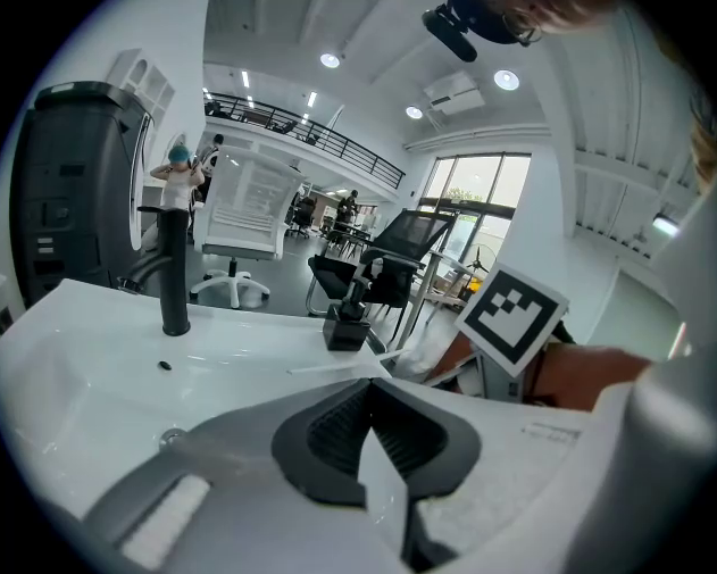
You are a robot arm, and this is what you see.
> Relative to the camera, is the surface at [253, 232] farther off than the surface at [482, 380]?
Yes.
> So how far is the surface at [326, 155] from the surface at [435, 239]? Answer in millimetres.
5110 millimeters.
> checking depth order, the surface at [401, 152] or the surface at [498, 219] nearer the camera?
The surface at [498, 219].
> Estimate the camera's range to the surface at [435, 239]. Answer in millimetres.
826 millimeters.
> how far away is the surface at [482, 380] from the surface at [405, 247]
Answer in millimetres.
907 millimeters.
